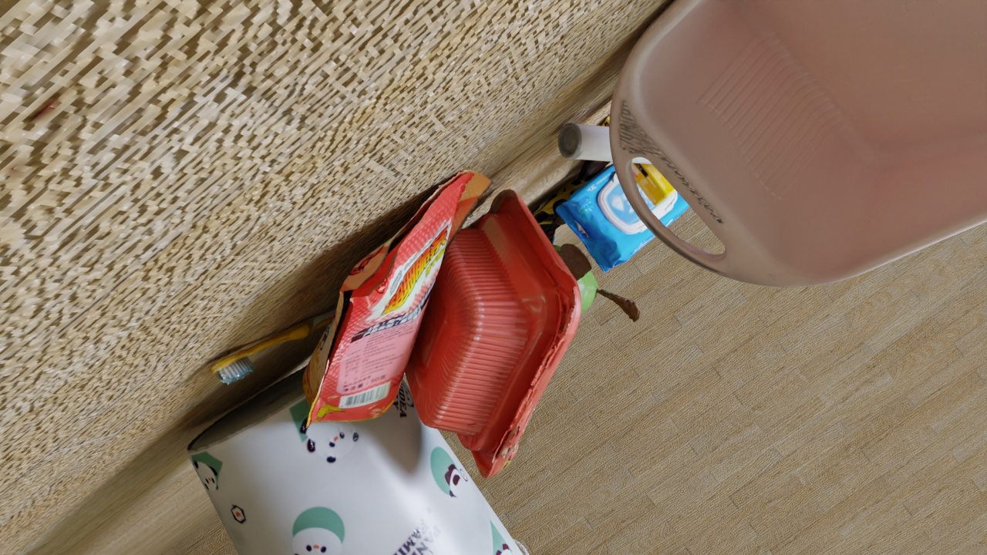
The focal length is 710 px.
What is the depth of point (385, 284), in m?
0.441
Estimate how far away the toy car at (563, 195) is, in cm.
84.4
